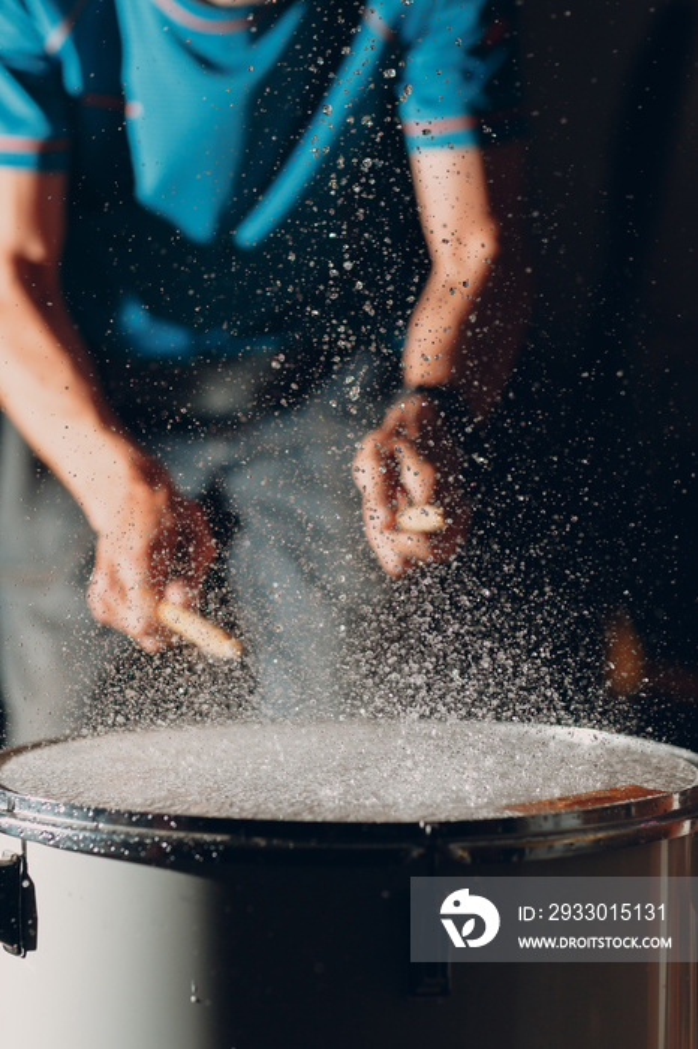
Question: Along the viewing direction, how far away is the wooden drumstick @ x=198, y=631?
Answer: Around 98.1 centimetres.

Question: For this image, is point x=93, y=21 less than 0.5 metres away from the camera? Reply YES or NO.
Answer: NO.

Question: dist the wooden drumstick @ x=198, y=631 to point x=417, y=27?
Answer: Around 42.2 centimetres.

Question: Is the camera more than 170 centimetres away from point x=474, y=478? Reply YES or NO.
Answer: NO.

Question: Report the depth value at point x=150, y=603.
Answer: Around 94.8 centimetres.

